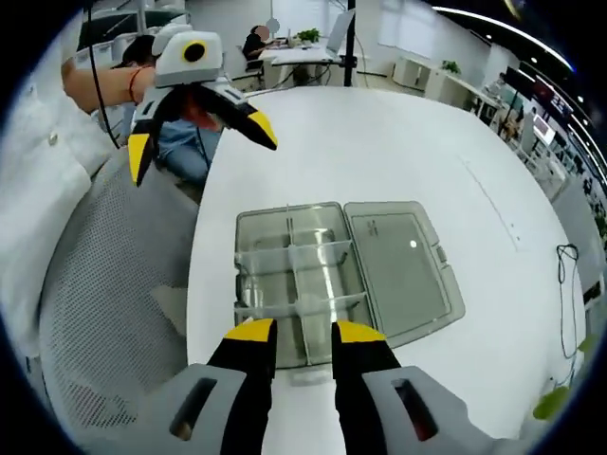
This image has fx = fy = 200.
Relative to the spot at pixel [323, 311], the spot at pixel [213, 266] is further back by 3.1 centimetres.
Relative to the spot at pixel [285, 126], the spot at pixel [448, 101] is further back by 189.9 centimetres.
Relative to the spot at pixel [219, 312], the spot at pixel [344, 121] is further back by 22.5 centimetres.
